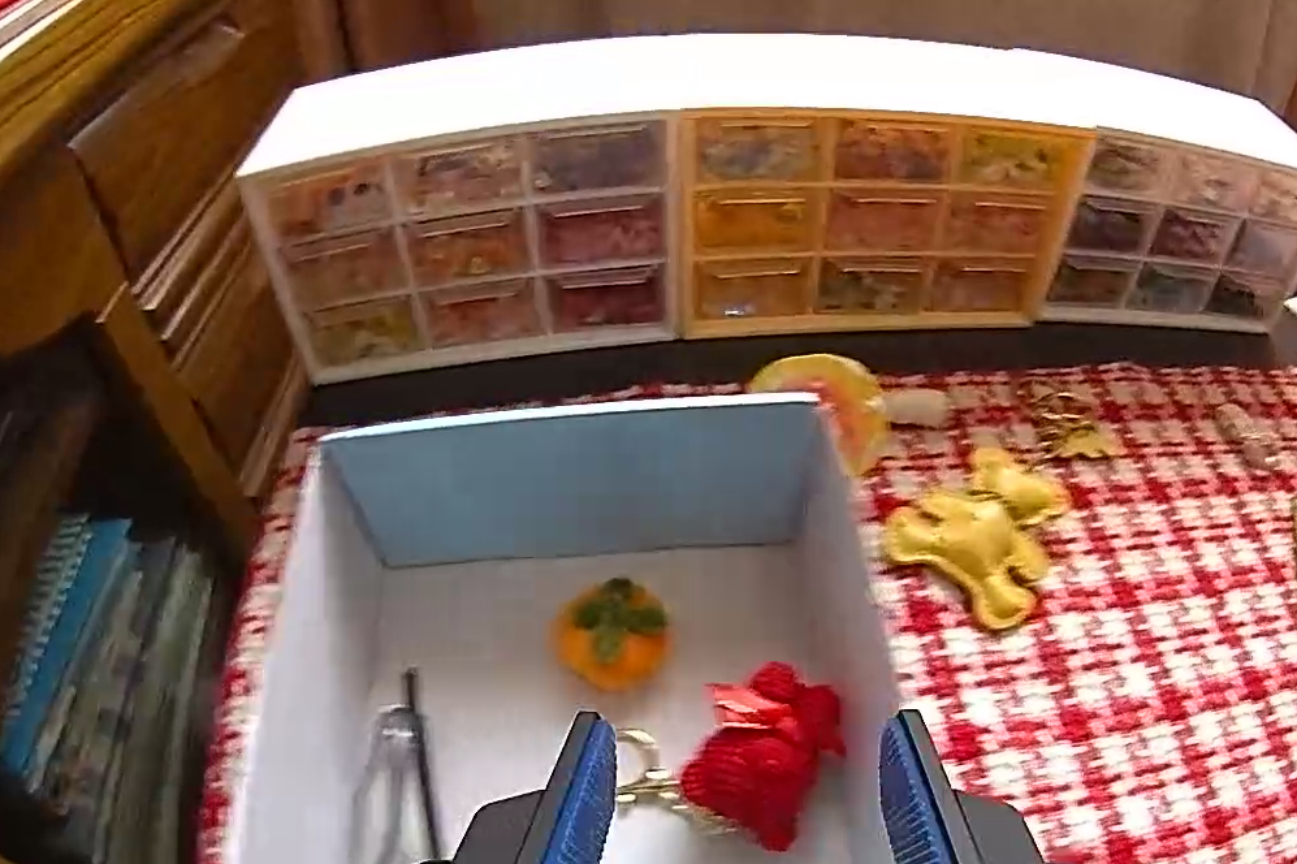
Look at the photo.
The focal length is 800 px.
Question: Seen from the wrist camera, is moving the yellow bear charm at pixel column 985, row 530 toward the orange charm at pixel column 614, row 634 a move to the right or to the left?
Answer: Left

Question: In the camera view, which way is the yellow bear charm at pixel column 985, row 530 from the red knitted charm at pixel column 770, row 764: left or right?
Answer: Right

Question: Moving the yellow bear charm at pixel column 985, row 530 toward the pale blue box at pixel column 562, row 478: is that a move to the left or to the right in this view?
Answer: Left

Question: With the gripper camera view in mind, would the orange charm at pixel column 614, row 634 be narrower than 6 centimetres? Write 1 for yes and 0 for no.
Answer: 1

